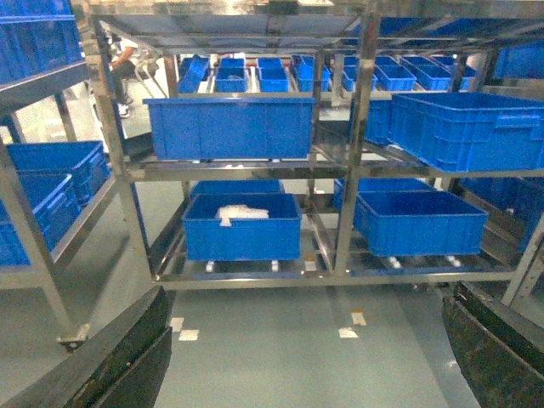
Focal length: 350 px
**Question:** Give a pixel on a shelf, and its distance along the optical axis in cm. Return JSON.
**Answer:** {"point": [357, 170], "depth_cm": 97}

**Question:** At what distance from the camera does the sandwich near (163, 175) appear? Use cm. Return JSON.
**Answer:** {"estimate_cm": null}

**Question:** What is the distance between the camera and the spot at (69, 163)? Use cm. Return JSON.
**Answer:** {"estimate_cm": 152}

